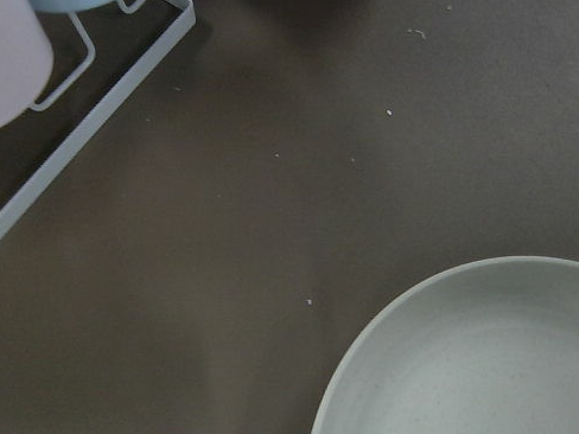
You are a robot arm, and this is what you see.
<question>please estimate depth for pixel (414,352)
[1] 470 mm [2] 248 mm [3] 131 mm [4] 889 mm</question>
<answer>2</answer>
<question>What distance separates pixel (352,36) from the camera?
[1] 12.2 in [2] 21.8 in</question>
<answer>1</answer>
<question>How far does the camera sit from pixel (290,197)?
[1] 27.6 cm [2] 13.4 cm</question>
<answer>1</answer>
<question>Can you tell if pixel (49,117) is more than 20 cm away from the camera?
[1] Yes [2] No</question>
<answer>1</answer>
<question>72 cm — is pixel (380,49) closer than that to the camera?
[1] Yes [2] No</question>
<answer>1</answer>
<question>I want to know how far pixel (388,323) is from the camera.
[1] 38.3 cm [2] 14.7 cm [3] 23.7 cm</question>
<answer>3</answer>
